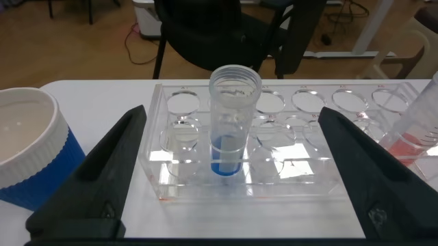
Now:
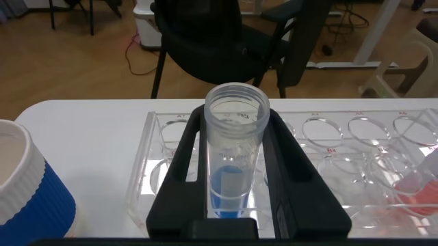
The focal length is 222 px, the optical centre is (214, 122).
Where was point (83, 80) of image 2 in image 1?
[84, 69]
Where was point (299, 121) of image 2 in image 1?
[289, 92]
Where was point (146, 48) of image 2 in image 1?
[145, 37]
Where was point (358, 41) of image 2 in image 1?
[358, 30]
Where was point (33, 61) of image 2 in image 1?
[33, 50]
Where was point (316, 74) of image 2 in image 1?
[314, 63]
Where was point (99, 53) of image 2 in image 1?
[98, 42]
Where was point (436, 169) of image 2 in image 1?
[402, 130]
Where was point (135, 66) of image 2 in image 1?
[135, 55]
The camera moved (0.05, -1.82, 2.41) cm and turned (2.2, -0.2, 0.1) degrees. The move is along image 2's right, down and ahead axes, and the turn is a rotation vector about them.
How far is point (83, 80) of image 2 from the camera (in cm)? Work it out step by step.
In image 1: (84, 69)
Lens distortion: small
With the camera's turn undone = (84, 69) rotated by (-2.2, 0.2, -0.1) degrees = (86, 78)
Shift in x = 86 - 83 = 3 px, too small to triangulate
Depth ≈ 149.4 cm
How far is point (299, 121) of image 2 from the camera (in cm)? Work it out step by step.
In image 1: (289, 92)
Lens distortion: small
With the camera's turn undone = (289, 92) rotated by (-2.2, 0.2, -0.1) degrees = (289, 100)
Shift in y = 100 - 121 = -21 px
Pixels from centre = 100 - 122 = -22 px
Depth = (focal length * move down - pixels from centre * move ahead) / shift = (222 * (-1.82) - (-22) * 2.41) / (-21) = (-404.04 - (-53.02)) / (-21) = -351.02 / (-21) = 16.7 cm
